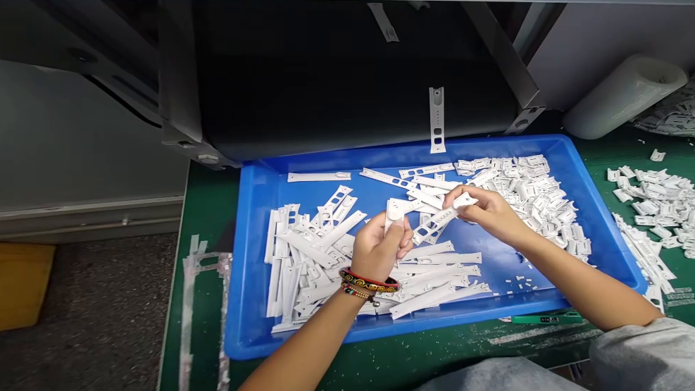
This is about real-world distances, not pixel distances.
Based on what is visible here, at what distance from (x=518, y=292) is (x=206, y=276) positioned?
505 mm

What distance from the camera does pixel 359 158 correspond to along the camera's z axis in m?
0.479

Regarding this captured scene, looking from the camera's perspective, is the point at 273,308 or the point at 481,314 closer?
the point at 481,314

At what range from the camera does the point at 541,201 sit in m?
0.335

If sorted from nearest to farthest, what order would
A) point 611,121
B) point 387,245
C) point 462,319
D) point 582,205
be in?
point 387,245 < point 462,319 < point 582,205 < point 611,121

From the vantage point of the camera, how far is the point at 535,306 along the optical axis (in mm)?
229

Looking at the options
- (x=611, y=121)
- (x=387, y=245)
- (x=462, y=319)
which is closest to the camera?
(x=387, y=245)

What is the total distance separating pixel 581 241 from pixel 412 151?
1.260 feet

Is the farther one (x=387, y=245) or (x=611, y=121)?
(x=611, y=121)

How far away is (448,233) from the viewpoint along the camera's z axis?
402 millimetres

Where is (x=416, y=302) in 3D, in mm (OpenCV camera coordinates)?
(92, 199, 293)

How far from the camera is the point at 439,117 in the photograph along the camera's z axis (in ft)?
1.037

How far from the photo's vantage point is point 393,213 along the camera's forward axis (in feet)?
0.798

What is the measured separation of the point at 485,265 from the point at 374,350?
243 millimetres

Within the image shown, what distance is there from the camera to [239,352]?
0.941 feet

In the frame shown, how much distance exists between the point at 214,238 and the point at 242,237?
0.126 metres

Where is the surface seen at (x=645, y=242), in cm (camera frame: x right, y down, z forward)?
(47.7, 9.7, 24.2)

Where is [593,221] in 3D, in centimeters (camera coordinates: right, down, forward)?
(40.7, 5.4, 28.3)

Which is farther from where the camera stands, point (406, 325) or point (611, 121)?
point (611, 121)

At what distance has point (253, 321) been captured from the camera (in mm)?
343

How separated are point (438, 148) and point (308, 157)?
9.97 inches

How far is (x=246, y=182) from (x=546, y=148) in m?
0.540

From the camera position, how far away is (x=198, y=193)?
514 mm
